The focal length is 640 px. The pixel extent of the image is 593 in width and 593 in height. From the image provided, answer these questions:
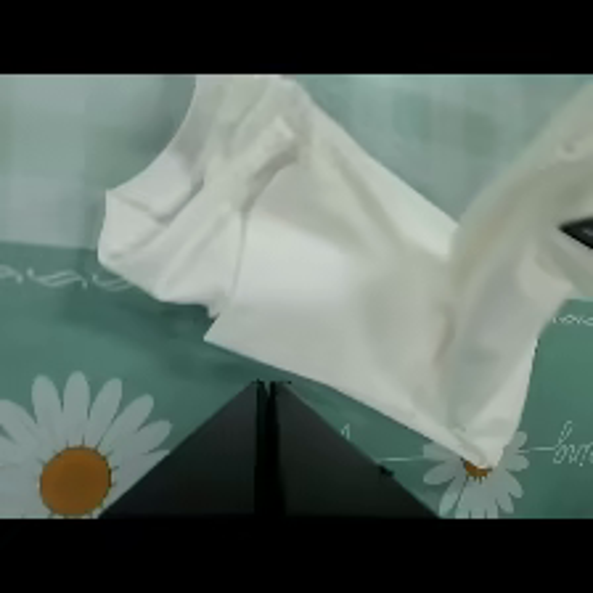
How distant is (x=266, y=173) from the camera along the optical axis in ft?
1.371

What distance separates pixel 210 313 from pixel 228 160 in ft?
0.326

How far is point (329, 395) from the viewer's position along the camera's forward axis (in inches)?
17.06

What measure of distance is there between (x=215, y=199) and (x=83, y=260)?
0.300ft

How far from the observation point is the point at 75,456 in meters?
0.338

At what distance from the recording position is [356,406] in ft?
1.457

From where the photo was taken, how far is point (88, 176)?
0.360m

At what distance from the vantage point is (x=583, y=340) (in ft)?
1.955

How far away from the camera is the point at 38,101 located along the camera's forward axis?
0.348 metres

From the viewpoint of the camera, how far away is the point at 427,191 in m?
0.500

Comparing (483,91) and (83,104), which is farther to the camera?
(483,91)

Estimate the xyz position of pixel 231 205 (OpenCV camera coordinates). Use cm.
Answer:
(-2.8, -6.4, 40.2)

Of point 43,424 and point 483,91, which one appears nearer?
point 43,424

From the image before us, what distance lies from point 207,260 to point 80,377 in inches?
4.00

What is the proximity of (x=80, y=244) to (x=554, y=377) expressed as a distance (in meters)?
0.428

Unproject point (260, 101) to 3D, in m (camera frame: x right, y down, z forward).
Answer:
(-0.010, -0.136, 0.421)

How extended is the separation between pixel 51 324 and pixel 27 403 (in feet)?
0.142

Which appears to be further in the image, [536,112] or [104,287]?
[536,112]

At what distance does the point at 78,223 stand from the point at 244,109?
0.446 feet

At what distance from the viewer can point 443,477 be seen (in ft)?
1.579

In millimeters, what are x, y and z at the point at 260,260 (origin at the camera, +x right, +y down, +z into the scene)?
(-10, -30, 407)
